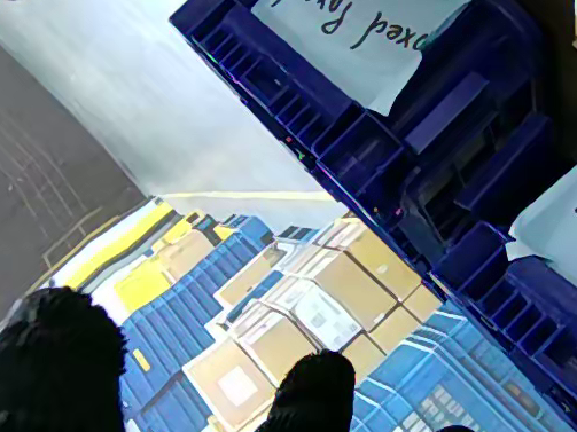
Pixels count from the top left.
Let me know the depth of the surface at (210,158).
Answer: It's about 30.6 inches away.
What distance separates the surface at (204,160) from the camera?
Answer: Maybe 30.6 inches.
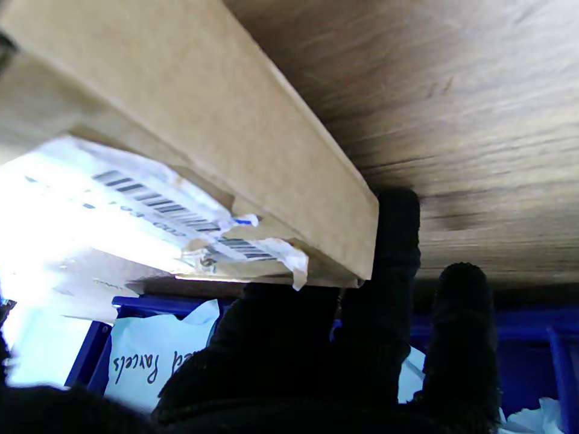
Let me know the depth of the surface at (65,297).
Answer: It's about 20.5 inches away.
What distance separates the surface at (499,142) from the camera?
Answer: Maybe 3.9 inches.
